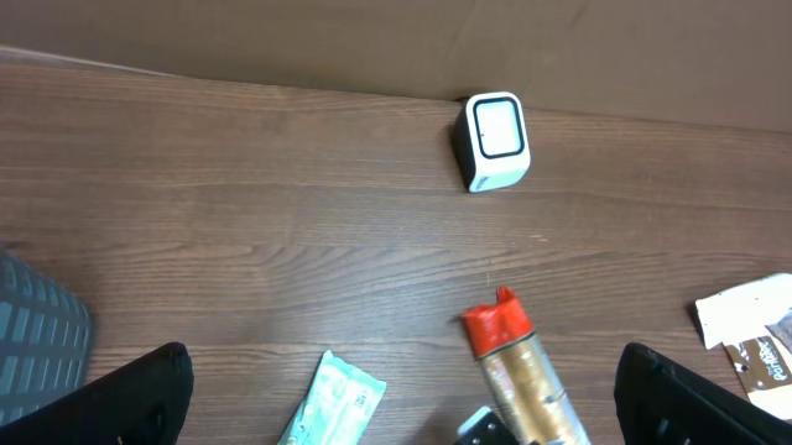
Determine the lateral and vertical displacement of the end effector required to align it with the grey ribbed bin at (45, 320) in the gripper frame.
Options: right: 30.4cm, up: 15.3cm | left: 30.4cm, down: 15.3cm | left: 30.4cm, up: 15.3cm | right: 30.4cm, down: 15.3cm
left: 30.4cm, down: 15.3cm

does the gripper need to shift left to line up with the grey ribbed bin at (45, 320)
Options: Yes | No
Yes

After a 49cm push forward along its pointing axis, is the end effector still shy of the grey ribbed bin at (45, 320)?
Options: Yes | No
No

